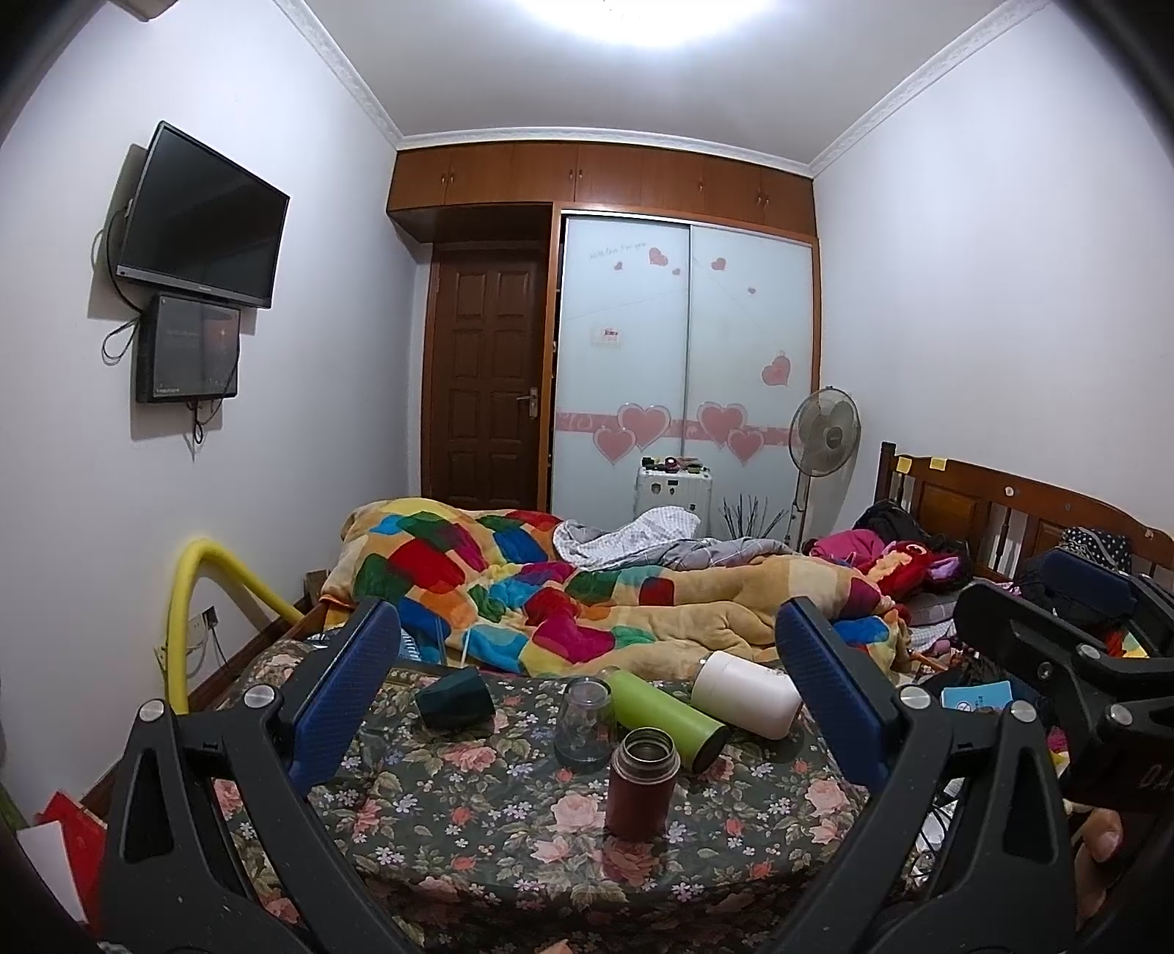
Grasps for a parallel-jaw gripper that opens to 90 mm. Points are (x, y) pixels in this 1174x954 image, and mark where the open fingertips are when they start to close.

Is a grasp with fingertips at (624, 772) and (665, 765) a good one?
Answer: No

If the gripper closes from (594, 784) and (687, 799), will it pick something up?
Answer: No

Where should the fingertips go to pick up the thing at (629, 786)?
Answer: [[599, 765], [689, 775]]

